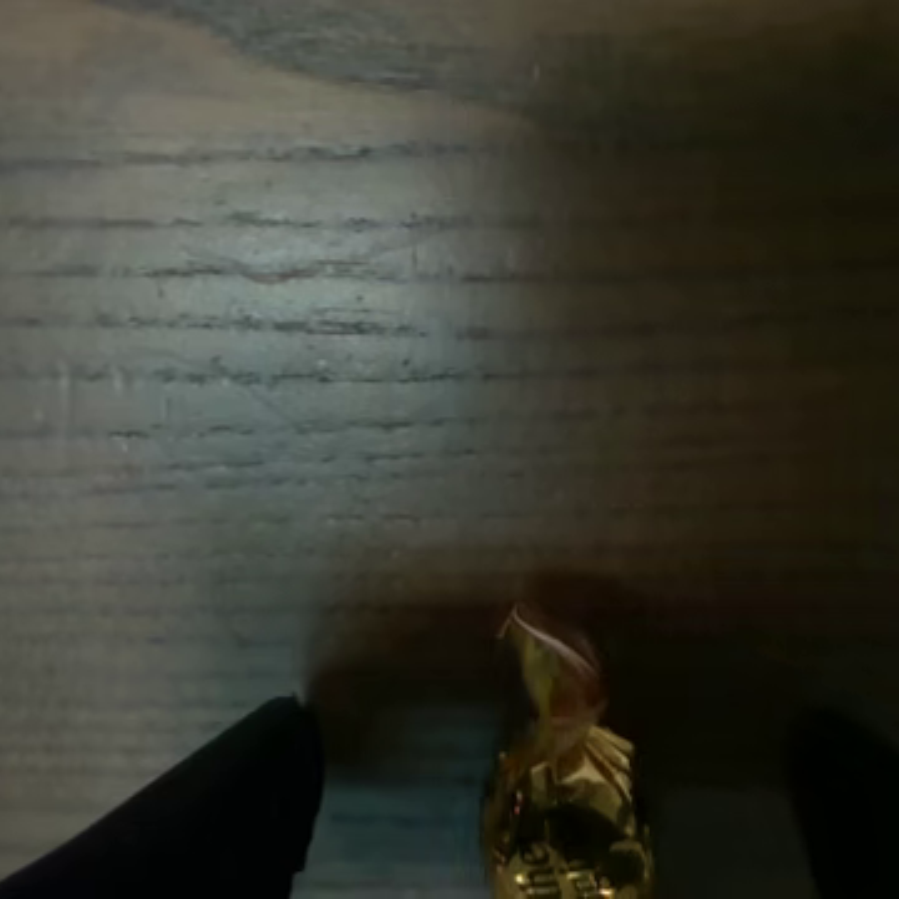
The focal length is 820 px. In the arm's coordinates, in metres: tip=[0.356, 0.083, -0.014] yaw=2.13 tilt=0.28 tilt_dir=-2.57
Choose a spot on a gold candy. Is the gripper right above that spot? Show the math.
Gold candy: at (565, 812)
Going straight down, the gripper lands at: (567, 708)
Error right in the image ≈ 0.000 m
Error up in the image ≈ -0.004 m
Image right, in the arm's axes = (cos(yaw), sin(yaw)) = (cos(2.13), sin(2.13)) = (-0.531, 0.848)
Image up, in the arm's axes = (-sin(yaw), cos(yaw)) = (-0.848, -0.531)
Move = error right × image right + error up × image up = 0.000 × (-0.531, 0.848) + (-0.004) × (-0.848, -0.531) = (0.003, 0.002) m
New position = tip + move = (0.356, 0.083) + (0.003, 0.002) = (0.359, 0.085) m
Distance to move = √(0.003² + 0.002²) = 0.004 m
Lined up (within 0.02 m)? 0.004 < 0.02, so yes
